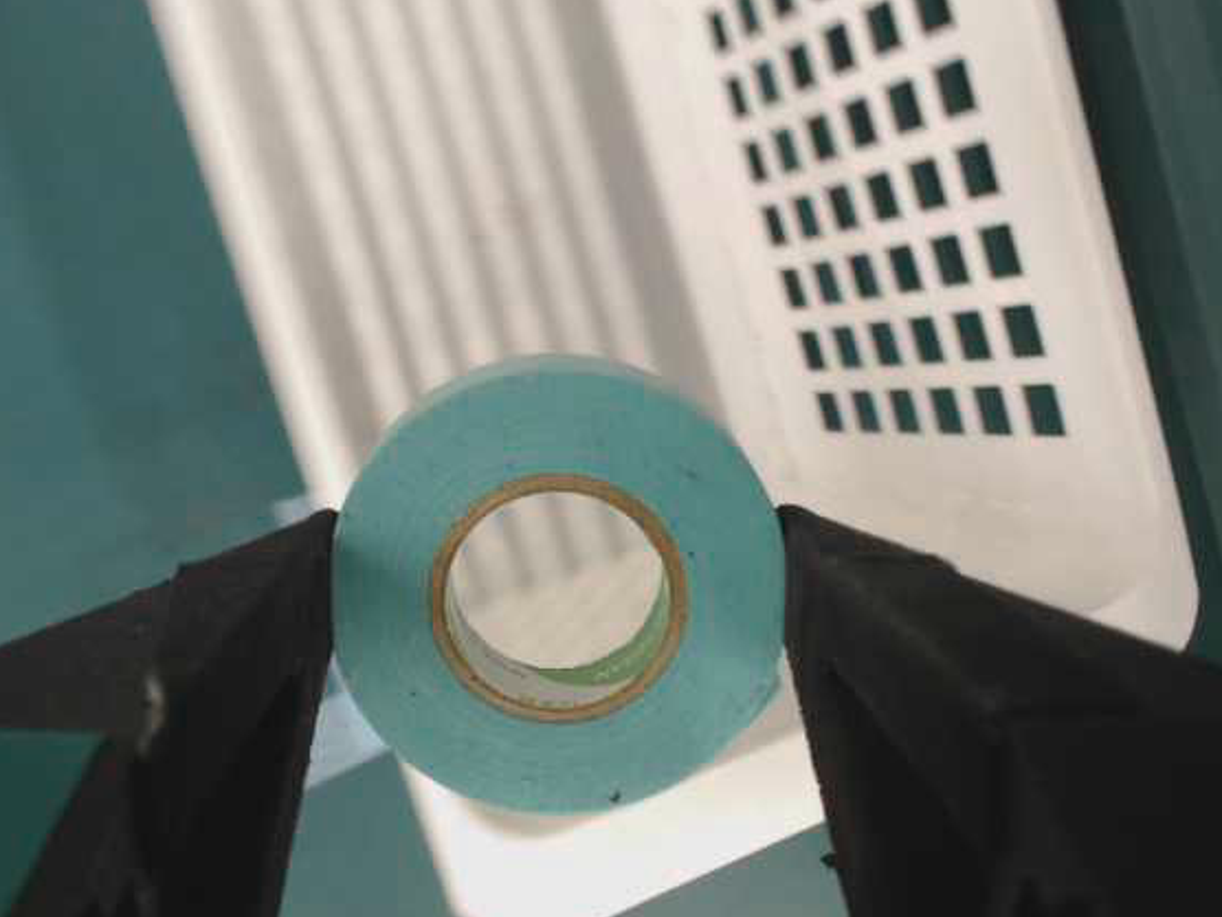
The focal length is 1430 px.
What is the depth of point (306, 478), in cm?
33.9
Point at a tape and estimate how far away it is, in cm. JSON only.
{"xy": [594, 735], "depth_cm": 16.5}
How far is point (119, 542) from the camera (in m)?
0.330
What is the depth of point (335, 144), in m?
0.331
